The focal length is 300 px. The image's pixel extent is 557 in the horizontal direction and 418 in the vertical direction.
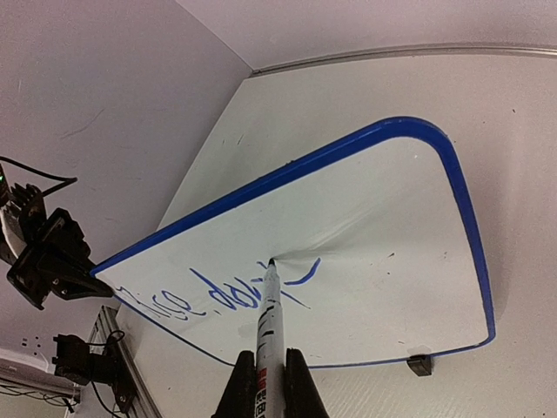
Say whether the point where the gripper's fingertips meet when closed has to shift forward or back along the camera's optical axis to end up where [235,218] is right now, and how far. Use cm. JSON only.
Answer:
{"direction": "forward", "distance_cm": 4.1}

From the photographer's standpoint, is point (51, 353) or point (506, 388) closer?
point (506, 388)

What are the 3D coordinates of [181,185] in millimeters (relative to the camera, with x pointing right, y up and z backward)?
(-218, 59, -703)

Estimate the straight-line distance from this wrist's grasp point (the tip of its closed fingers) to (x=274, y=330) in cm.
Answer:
1.3

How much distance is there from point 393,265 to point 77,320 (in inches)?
31.40

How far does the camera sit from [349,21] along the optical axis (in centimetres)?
44.1

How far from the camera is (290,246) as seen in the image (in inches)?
5.54

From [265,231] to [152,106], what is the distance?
62.2 cm

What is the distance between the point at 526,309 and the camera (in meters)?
0.181

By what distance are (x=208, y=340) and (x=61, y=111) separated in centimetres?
56.8

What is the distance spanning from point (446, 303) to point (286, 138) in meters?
0.404

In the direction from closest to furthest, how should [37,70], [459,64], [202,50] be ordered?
[459,64]
[37,70]
[202,50]

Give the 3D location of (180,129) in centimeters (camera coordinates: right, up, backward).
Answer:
(-22.1, 19.6, -68.8)

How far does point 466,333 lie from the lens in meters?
0.169

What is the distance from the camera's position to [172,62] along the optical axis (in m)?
0.637

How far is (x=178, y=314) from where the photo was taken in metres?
0.248

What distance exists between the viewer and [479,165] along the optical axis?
0.862ft

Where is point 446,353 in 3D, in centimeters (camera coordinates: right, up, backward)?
(14.2, -11.6, -19.8)

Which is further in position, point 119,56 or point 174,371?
point 119,56

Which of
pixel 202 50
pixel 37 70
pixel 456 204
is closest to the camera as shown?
pixel 456 204

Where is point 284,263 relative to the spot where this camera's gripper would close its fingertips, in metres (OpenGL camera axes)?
(0.004, 0.024, -0.058)

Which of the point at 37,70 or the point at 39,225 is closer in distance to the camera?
the point at 39,225

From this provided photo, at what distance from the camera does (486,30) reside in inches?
11.70

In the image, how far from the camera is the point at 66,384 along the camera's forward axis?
2.011 ft

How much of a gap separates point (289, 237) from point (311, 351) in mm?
155

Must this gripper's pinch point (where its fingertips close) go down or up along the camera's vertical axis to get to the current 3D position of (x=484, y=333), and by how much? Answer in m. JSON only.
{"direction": "down", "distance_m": 0.036}

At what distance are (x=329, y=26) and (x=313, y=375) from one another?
1.827 feet
